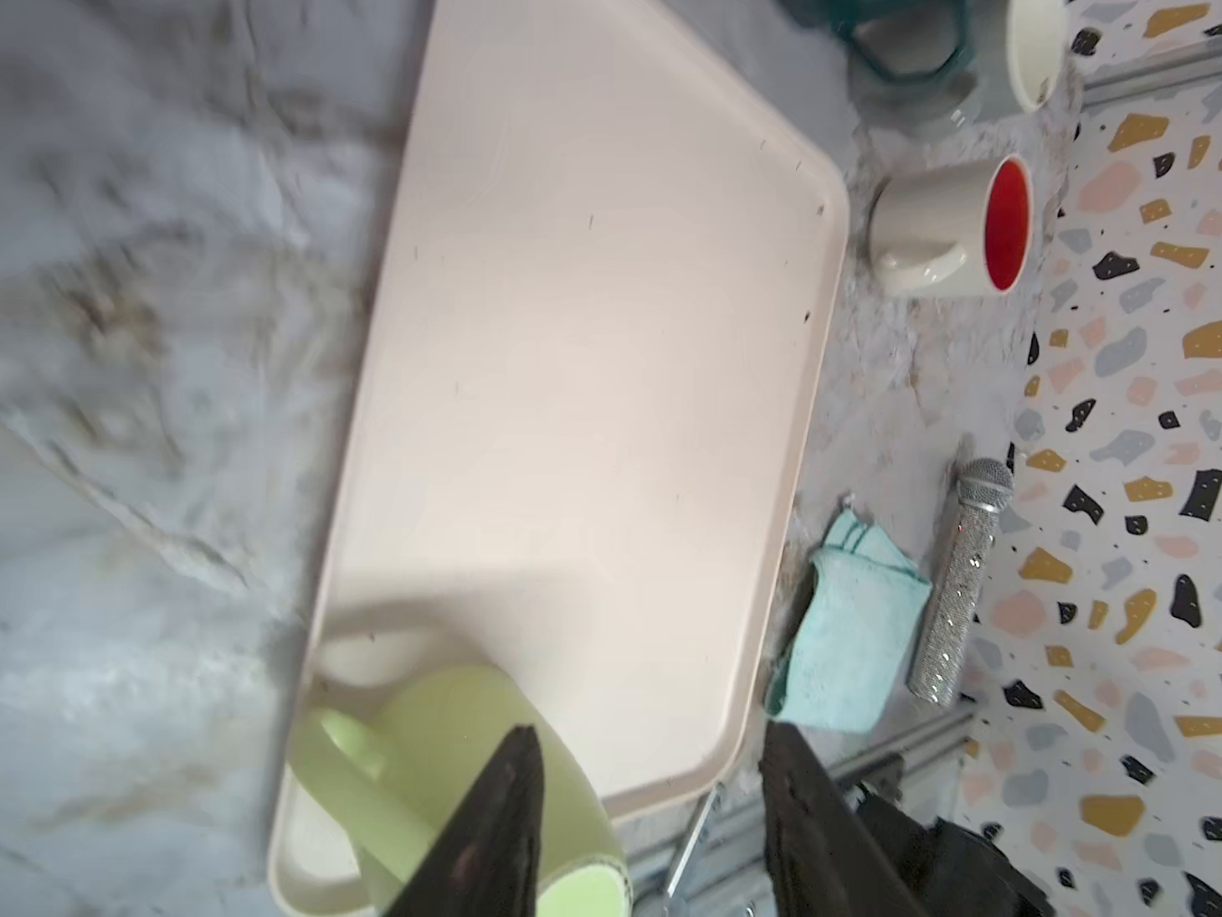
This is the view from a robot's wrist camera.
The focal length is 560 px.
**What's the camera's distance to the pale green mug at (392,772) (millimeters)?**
Somewhere near 193 millimeters.

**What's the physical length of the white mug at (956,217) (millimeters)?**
That's around 118 millimeters.

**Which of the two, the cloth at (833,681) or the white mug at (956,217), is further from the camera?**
The cloth is further.

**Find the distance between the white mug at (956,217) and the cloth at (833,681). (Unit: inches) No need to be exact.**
roughly 13 inches

